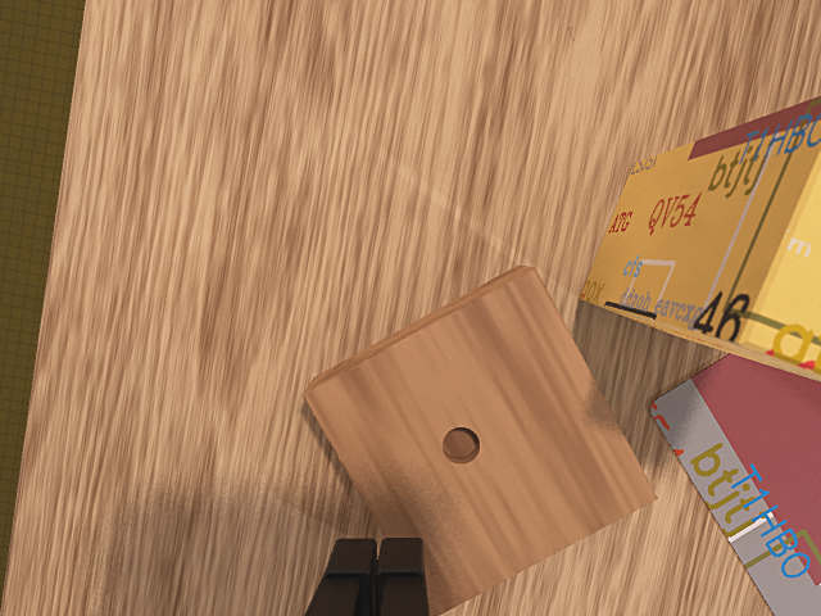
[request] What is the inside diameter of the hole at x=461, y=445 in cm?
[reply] 1.0 centimetres.
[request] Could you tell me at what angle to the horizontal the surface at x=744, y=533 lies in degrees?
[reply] 0 degrees.
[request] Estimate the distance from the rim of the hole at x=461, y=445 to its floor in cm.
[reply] 0.6 centimetres.
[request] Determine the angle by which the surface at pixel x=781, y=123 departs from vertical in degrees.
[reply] 0 degrees.
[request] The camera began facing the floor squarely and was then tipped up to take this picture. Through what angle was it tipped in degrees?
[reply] 5 degrees.
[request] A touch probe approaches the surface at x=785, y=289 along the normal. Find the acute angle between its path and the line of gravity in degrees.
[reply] 0 degrees.
